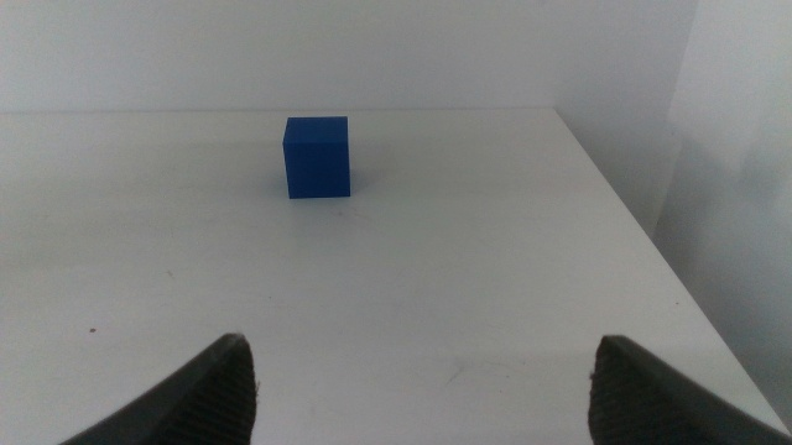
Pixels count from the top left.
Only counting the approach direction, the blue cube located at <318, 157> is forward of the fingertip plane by 339 millimeters.
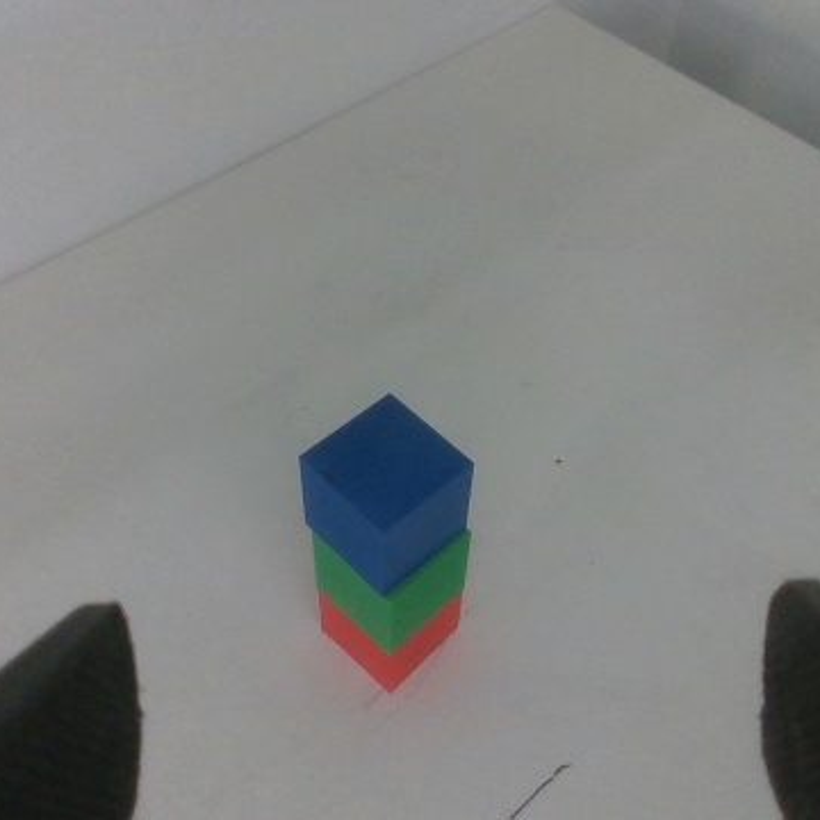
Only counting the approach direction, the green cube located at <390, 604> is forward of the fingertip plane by 271 millimeters.
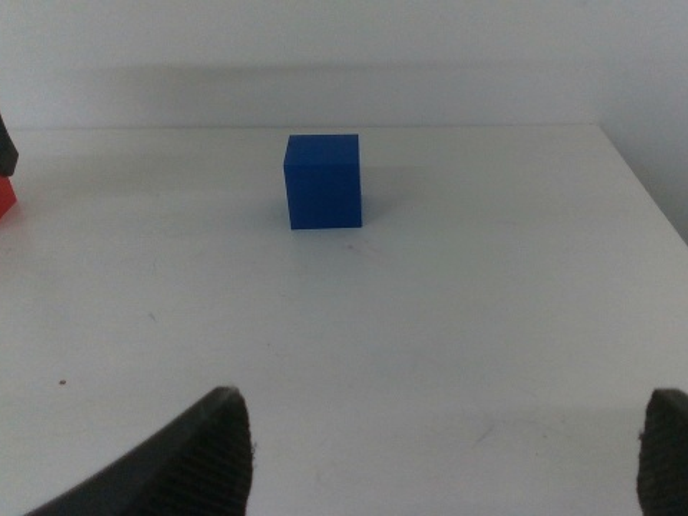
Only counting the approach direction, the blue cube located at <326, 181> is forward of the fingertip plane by 339 millimeters.
